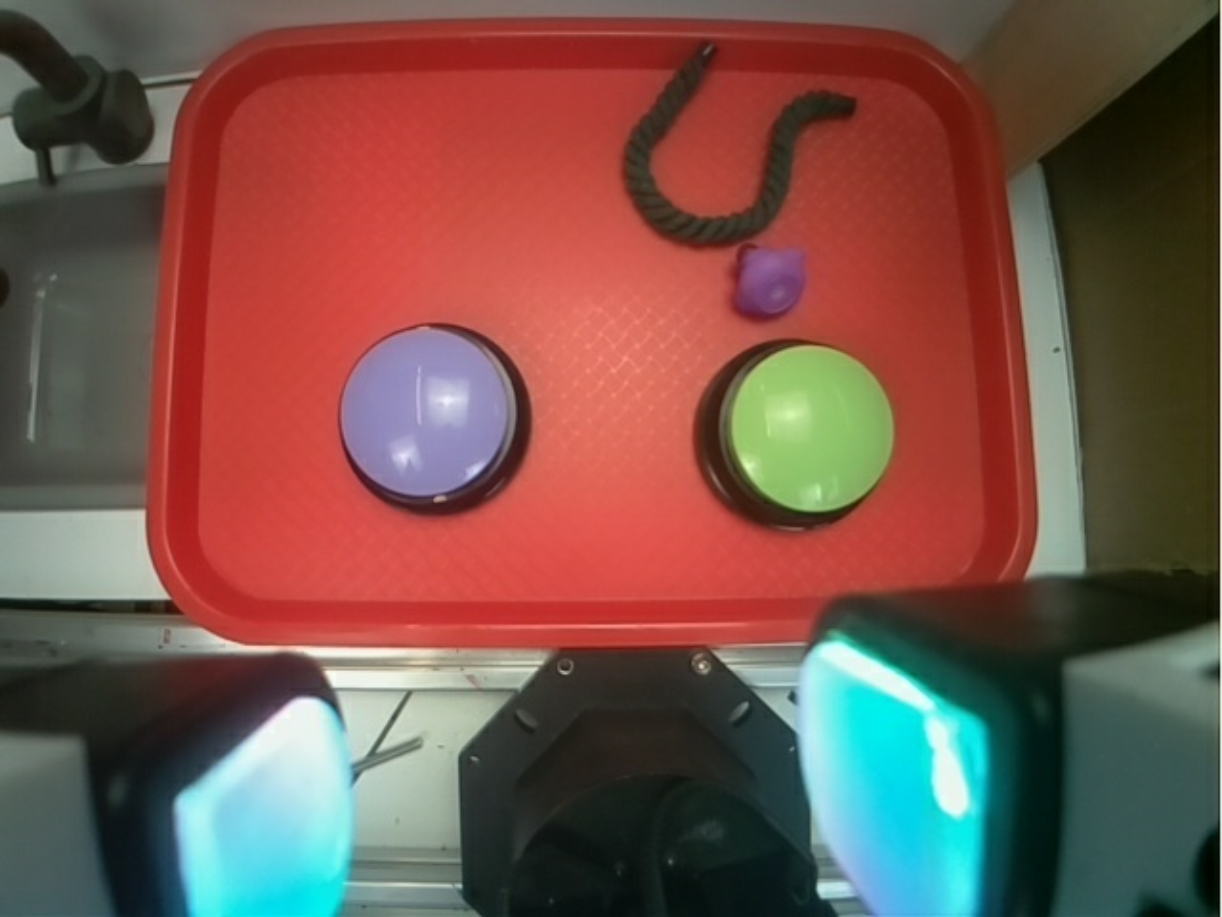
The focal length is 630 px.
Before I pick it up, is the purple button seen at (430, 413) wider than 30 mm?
yes

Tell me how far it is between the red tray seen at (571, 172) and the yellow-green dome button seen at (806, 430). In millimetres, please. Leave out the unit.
169

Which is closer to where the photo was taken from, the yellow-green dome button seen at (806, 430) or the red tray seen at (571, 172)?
yellow-green dome button

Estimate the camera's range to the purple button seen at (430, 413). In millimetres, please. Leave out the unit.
268

